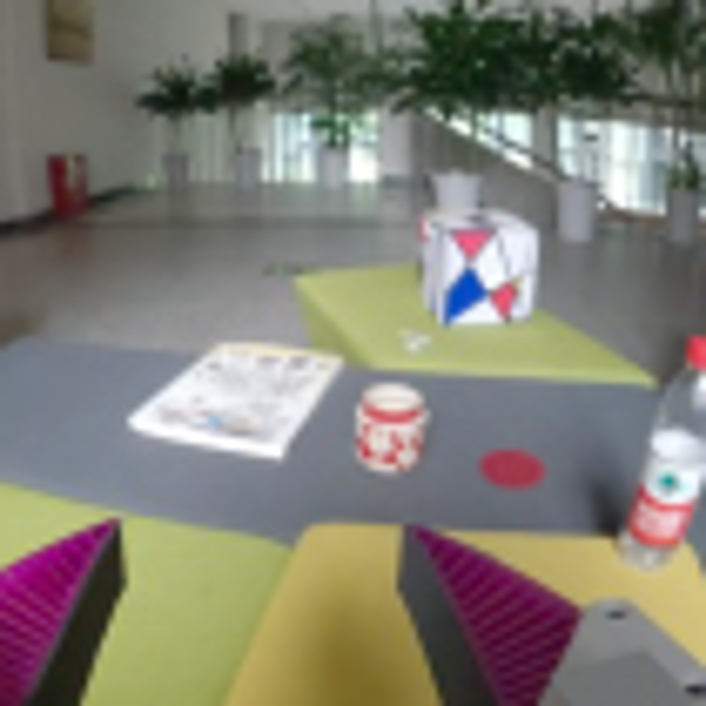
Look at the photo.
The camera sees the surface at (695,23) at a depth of 122.1 inches.
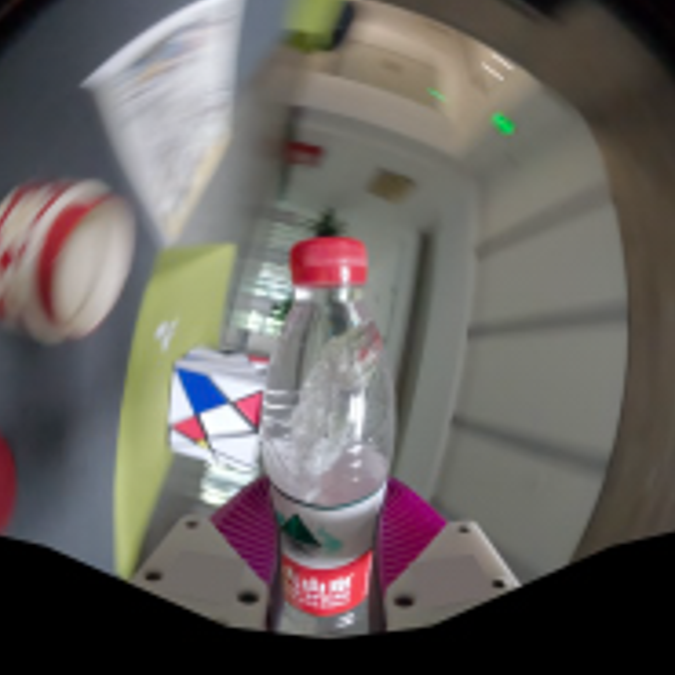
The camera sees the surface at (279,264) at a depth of 236.2 inches.
